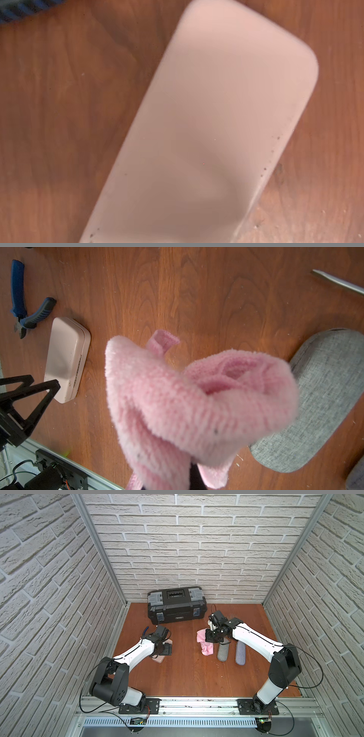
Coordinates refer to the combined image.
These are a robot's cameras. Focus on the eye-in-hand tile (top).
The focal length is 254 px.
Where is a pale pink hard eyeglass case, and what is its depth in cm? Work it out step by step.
Location: (210, 154)
Edges: (121, 147), (251, 208)
Apparent size = sqrt((251 - 121)^2 + (208 - 147)^2) = 144 px
Actual size ≈ 6.8 cm
Distance from the camera = focal length * actual size / apparent size = 254 * 6.8 / 144 = 12.0 cm
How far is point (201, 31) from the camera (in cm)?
11.3
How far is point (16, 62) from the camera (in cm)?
13.8
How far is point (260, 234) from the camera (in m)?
0.155
